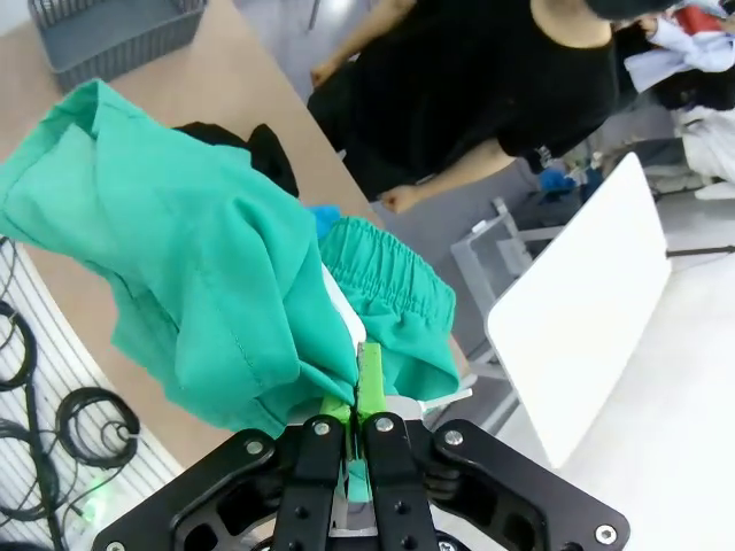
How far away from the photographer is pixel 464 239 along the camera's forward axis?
2.077 metres

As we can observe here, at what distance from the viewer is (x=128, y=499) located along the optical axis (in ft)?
2.225

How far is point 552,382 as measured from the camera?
102.2 cm

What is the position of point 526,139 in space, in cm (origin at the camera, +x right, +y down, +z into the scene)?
(28.2, -26.1, 69.8)

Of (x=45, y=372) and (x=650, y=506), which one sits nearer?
(x=45, y=372)

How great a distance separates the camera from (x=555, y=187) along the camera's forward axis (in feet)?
8.244

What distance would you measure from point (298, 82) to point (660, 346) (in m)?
2.283

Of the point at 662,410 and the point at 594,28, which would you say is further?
the point at 662,410

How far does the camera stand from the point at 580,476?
148.9cm

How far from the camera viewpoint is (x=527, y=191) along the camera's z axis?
2.391 metres

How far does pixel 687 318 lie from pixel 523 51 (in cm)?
214.4

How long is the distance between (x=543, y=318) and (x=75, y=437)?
113.5 centimetres

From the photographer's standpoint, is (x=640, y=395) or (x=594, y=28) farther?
(x=640, y=395)

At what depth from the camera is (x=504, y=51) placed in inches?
23.24

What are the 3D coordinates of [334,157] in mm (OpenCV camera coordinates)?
(-75, -251, 813)

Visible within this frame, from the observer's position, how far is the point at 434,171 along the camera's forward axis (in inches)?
34.00

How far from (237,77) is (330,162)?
260 millimetres

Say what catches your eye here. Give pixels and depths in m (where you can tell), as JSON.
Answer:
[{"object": "person", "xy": [494, 80], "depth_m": 0.633}, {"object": "emerald green bottoms", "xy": [196, 277]}]
